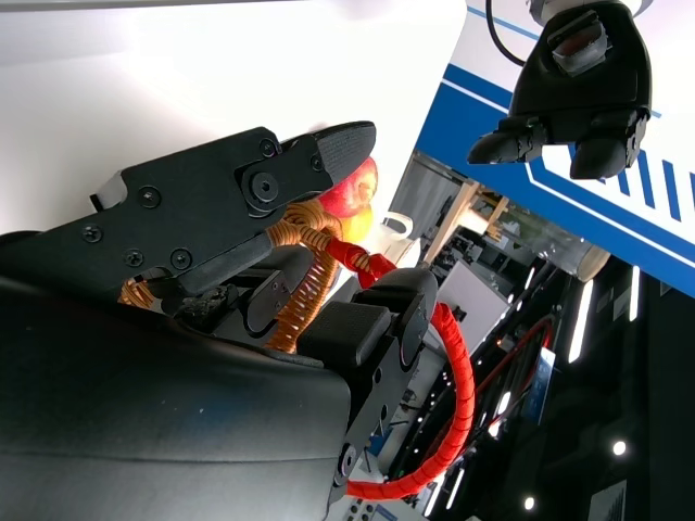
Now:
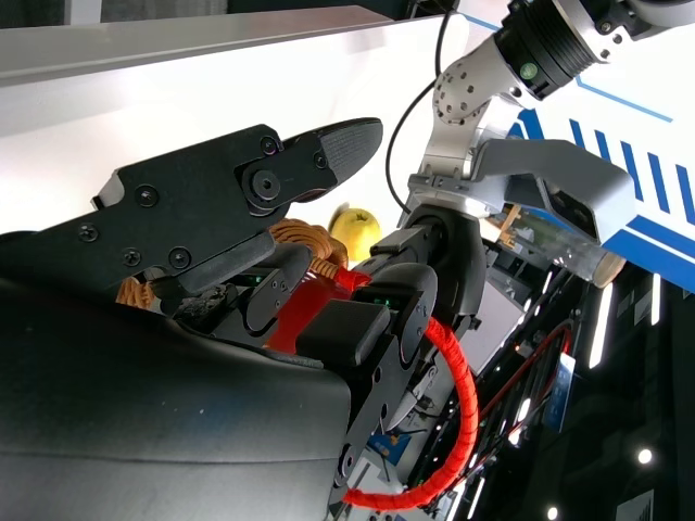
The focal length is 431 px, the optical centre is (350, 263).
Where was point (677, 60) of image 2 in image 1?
[667, 55]
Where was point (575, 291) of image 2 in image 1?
[556, 286]
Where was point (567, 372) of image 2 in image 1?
[547, 366]
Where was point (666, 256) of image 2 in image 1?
[649, 251]
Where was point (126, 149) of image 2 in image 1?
[113, 102]
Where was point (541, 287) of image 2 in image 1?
[523, 282]
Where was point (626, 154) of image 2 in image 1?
hidden
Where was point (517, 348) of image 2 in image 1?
[499, 343]
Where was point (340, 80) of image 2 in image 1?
[338, 51]
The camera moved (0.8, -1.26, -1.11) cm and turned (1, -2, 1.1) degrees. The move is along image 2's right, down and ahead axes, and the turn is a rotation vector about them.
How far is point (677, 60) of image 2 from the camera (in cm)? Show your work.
In image 1: (667, 55)
Lens distortion: small
Corrected for the turn = (667, 55) rotated by (-1, 2, -1.1) degrees = (684, 53)
Disparity in x = 684 - 677 = 7 px, too small to triangulate
Estimated depth ≈ 95.4 cm
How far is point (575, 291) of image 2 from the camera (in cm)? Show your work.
In image 1: (556, 286)
Lens distortion: small
Corrected for the turn = (556, 286) rotated by (-1, 2, -1.1) degrees = (576, 290)
Disparity in x = 576 - 575 = 1 px, too small to triangulate
Estimated depth ≈ 594.5 cm
